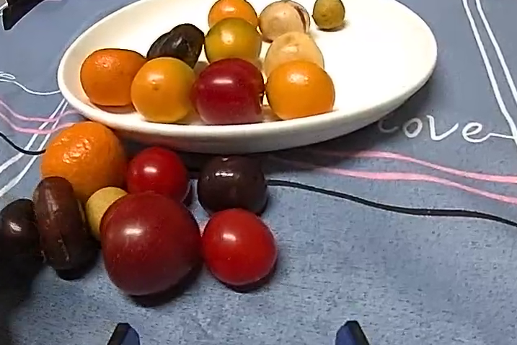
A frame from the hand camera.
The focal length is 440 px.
If the aim is to nudge the dark brown fruit @ x=64, y=235 so it ends up further from the red cherry tomato @ x=240, y=252, should the gripper contact the dark brown fruit @ x=64, y=235 on its right or left side from the camera's perspective? right
If crop_x is updated from the dark brown fruit @ x=64, y=235's center x to the red cherry tomato @ x=240, y=252's center x, does the crop move toward the left or right? right
